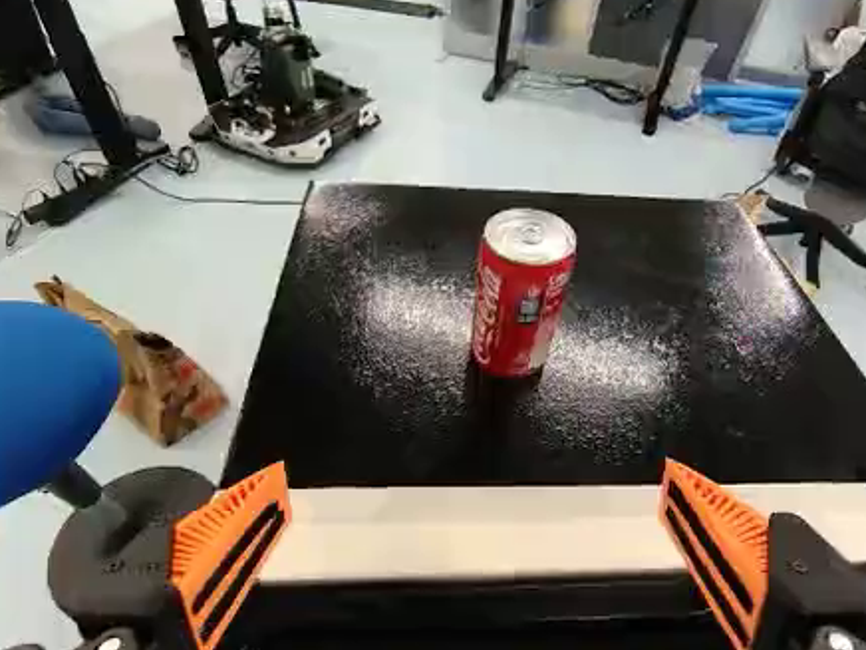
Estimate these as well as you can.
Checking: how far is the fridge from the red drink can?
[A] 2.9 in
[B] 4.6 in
[B]

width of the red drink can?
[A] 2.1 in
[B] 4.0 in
[A]

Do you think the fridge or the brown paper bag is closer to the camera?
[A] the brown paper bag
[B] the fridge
[B]

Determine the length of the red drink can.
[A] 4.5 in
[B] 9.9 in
[A]

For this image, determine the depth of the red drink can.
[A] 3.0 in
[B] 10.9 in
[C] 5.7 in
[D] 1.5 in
[B]

